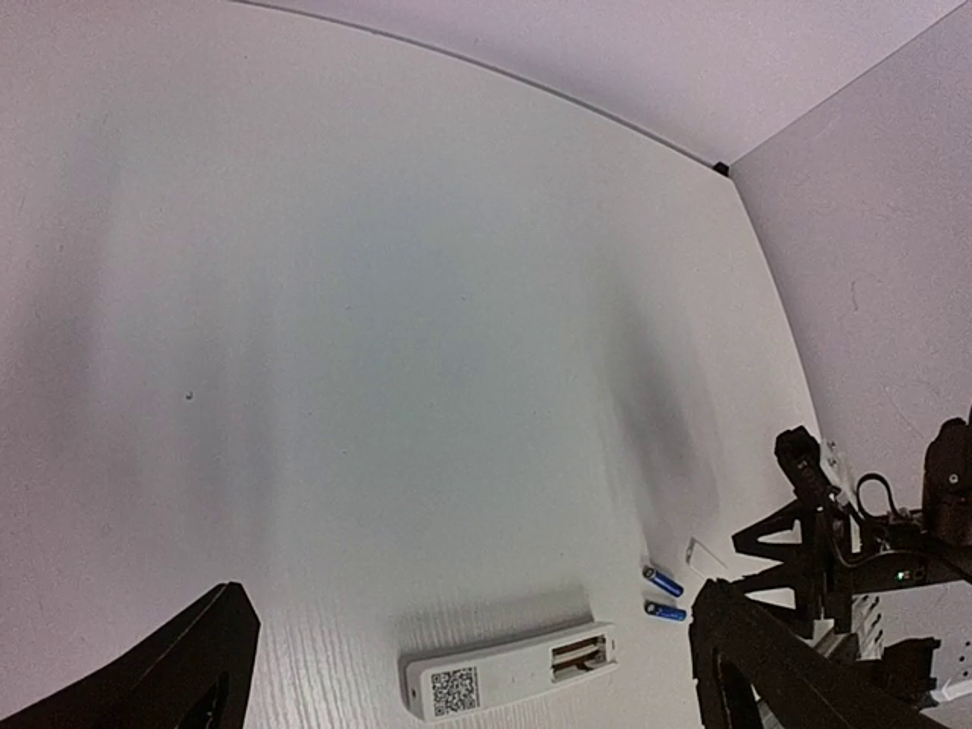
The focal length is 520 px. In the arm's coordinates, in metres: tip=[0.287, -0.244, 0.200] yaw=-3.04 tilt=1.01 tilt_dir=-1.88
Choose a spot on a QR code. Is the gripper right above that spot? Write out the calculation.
QR code: at (453, 687)
Spot straight below the gripper: (272, 590)
Gap right in the image ≈ 0.097 m
Gap up in the image ≈ -0.052 m
Image right, in the arm's axes = (cos(yaw), sin(yaw)) = (cos(-3.04), sin(-3.04)) = (-0.995, -0.101)
Image up, in the arm's axes = (-sin(yaw), cos(yaw)) = (0.101, -0.995)
Move = gap right · image right + gap up · image up = 0.097 · (-0.995, -0.101) + (-0.052) · (0.101, -0.995) = (-0.102, 0.042) m
New position = tip + move = (0.287, -0.244) + (-0.102, 0.042) = (0.185, -0.202) m
Distance to move = √((-0.102)² + 0.042²) = 0.110 m
Lined up (within 0.02 m)? 0.110 ≥ 0.02, so no
